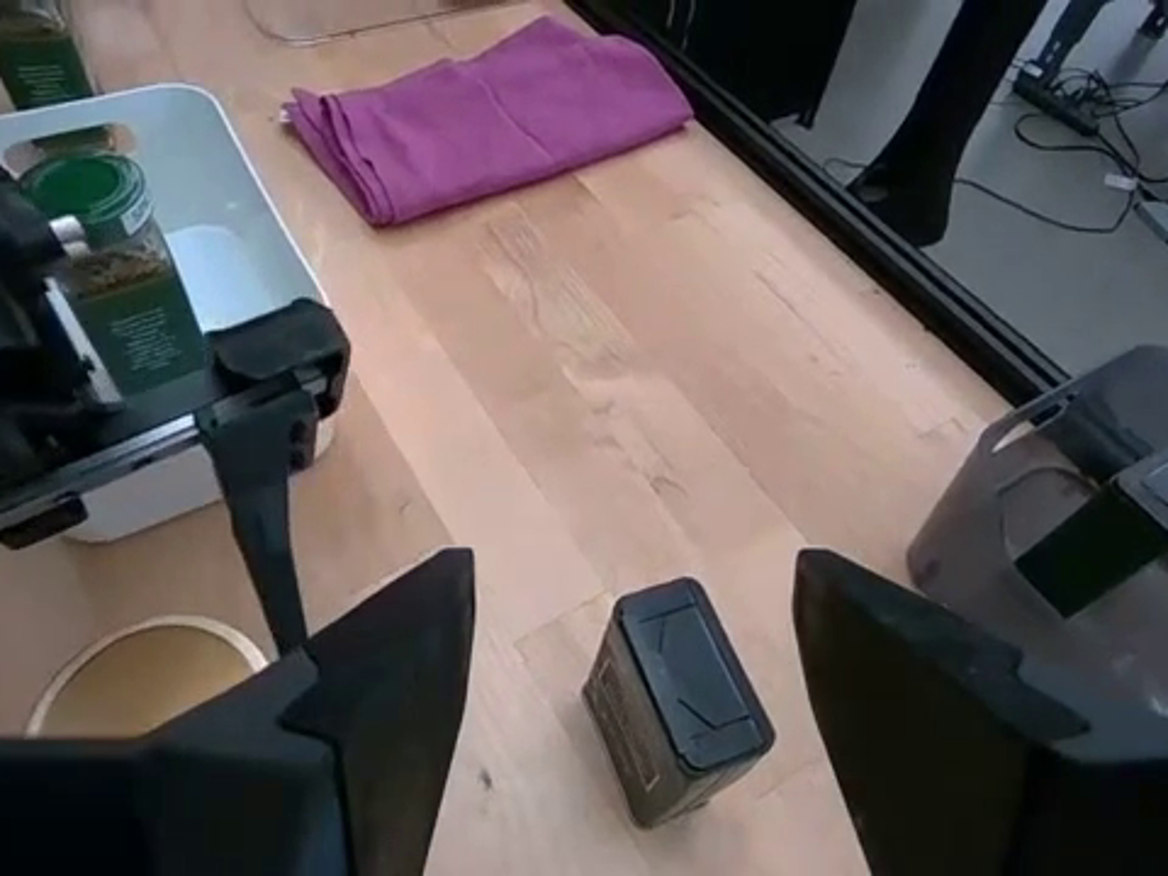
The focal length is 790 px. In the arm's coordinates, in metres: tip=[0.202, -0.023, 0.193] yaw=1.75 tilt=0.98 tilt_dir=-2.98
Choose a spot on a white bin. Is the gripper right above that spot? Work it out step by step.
White bin: pixel (244, 266)
Going straight down, the gripper lands at: (567, 835)
Error right in the image: about -0.174 m
Error up in the image: about 0.273 m
Image right, in the arm's axes = (cos(yaw), sin(yaw)) = (cos(1.75), sin(1.75)) = (-0.178, 0.984)
Image up, in the arm's axes = (-sin(yaw), cos(yaw)) = (-0.984, -0.178)
Move = error right * image right + error up * image up = -0.174 * (-0.178, 0.984) + 0.273 * (-0.984, -0.178) = (-0.238, -0.220) m
Target = tip + move = (0.202, -0.023) + (-0.238, -0.220) = (-0.036, -0.243) m
Distance to move = sqrt((-0.238)^2 + (-0.220)^2) = 0.324 m
Lined up (within 0.02 m)? 0.324 >= 0.02, so no
